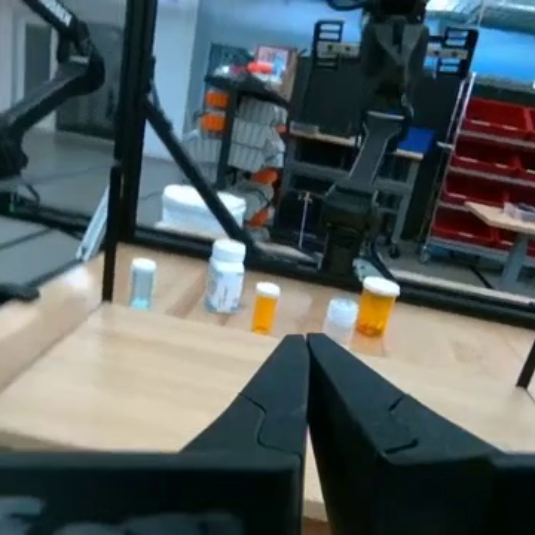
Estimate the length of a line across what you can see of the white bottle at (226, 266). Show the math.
Real span ≈ 9.1 cm
Edges: (221, 313), (230, 239)
Span in the image = √((230 - 221)² + (313 - 239)²) = 75 px
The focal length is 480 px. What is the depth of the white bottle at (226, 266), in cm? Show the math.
Depth = focal length × real span / span in the image = 480 × 9.1 / 75 = 58.2 cm
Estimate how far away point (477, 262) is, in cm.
471.9
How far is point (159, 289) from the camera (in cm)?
64.0
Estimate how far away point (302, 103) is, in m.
3.480
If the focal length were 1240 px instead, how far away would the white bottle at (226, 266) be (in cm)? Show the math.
Depth = focal length × real span / span in the image = 1240 × 9.1 / 75 = 150.5 cm
